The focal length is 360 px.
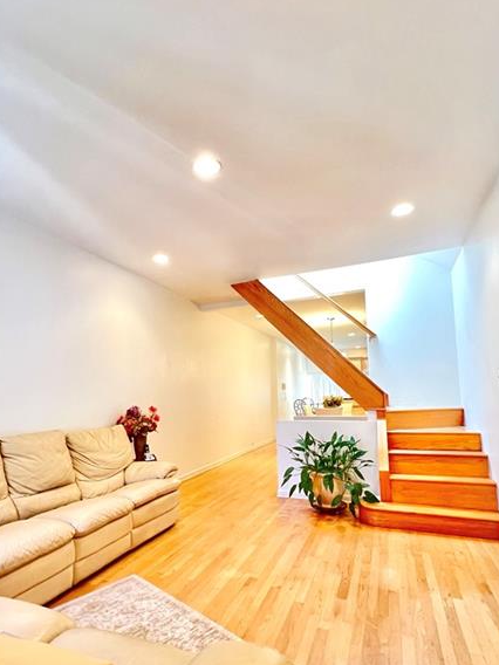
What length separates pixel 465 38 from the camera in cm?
170

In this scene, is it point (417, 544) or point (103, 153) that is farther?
point (417, 544)

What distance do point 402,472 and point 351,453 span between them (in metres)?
0.53

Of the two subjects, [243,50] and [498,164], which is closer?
[243,50]

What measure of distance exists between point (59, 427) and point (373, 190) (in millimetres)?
3212

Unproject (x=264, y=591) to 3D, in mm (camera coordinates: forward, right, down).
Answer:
(2081, 89, 1622)

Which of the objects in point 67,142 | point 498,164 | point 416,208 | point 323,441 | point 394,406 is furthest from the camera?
point 394,406

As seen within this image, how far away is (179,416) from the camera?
4837mm

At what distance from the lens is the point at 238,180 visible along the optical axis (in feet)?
8.42

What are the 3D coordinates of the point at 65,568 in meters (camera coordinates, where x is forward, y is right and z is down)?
(2.01, -1.14, 1.46)

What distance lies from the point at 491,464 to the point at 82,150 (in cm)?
397

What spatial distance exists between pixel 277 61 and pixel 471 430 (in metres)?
3.88

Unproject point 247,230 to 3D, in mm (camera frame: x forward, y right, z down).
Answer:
(3235, -28, -864)

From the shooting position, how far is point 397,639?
1657 mm

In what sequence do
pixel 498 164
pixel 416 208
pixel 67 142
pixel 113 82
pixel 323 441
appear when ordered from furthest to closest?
pixel 323 441
pixel 416 208
pixel 498 164
pixel 67 142
pixel 113 82

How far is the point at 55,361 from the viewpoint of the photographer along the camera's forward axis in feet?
10.3

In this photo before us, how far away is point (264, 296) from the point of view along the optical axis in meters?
4.56

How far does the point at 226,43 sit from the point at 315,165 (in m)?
0.99

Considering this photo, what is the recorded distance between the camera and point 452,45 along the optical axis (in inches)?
68.1

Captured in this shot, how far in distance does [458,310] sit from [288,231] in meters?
2.46

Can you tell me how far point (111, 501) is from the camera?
2489mm

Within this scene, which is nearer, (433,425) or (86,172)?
(86,172)

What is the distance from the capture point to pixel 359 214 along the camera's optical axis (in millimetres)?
3149
